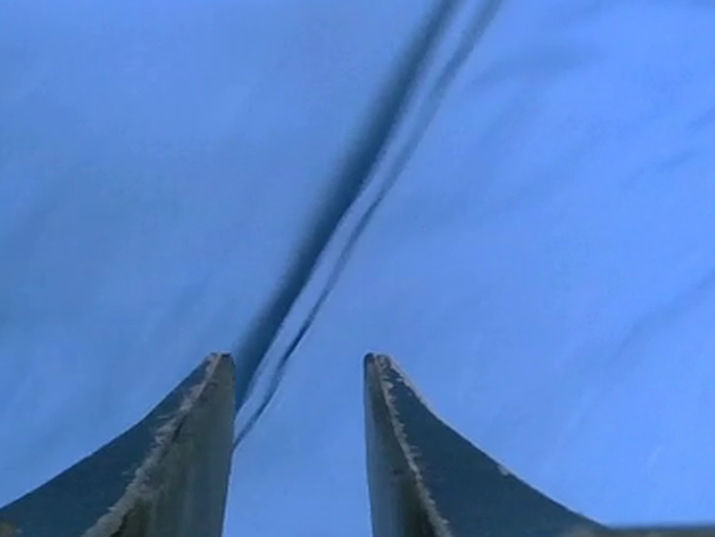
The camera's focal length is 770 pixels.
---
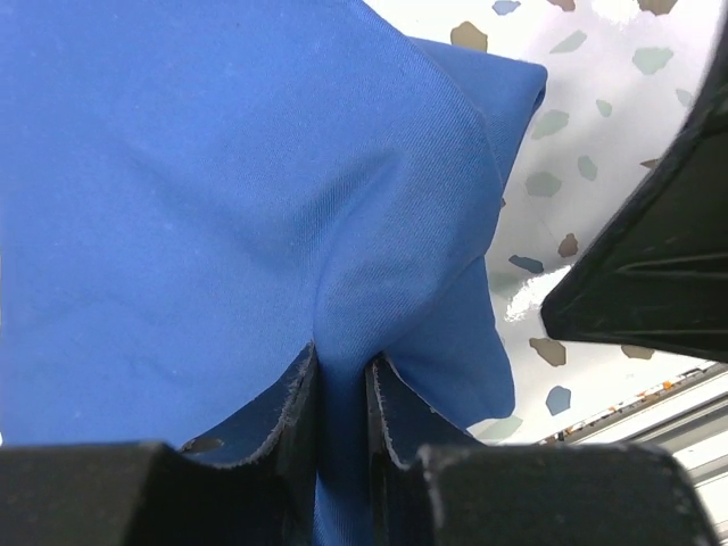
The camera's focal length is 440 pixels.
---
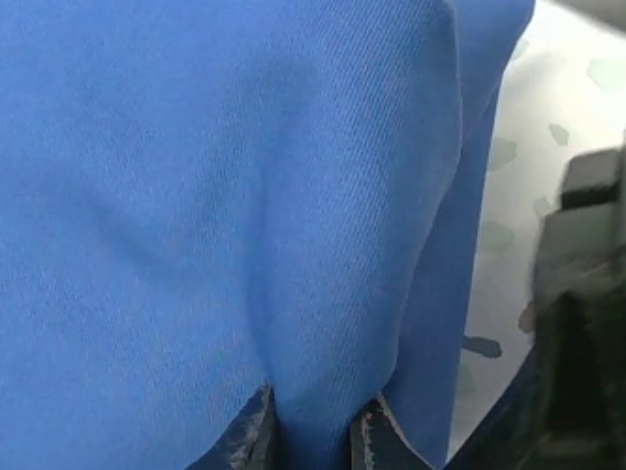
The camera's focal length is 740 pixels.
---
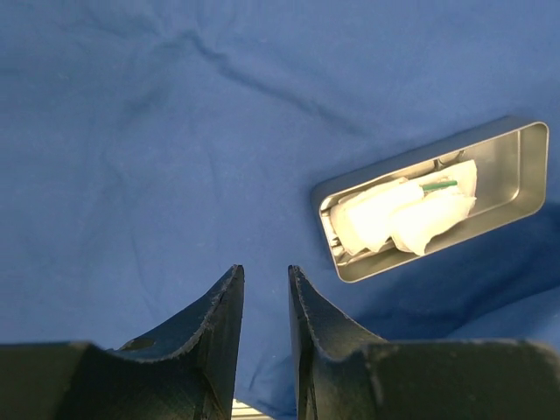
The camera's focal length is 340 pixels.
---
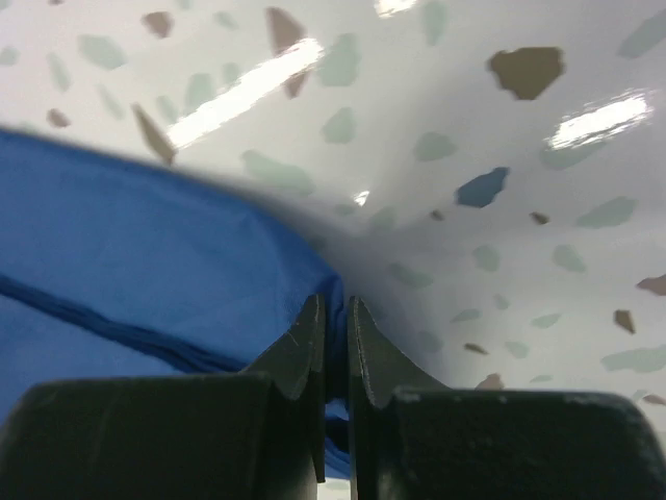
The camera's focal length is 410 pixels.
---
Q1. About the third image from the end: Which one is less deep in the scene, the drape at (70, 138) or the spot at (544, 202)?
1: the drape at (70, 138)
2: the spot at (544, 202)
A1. 1

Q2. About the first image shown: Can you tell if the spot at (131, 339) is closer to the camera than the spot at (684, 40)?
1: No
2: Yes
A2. 2

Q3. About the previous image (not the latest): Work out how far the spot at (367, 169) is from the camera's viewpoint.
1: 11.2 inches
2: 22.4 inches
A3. 1

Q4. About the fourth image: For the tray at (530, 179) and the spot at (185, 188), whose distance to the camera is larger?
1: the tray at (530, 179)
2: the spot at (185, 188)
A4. 1

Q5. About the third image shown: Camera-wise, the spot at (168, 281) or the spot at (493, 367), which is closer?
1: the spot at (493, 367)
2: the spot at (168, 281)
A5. 2

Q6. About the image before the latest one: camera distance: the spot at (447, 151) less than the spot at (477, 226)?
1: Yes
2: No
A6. 1

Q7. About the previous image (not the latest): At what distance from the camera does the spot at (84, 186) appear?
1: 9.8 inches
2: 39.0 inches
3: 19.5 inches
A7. 1

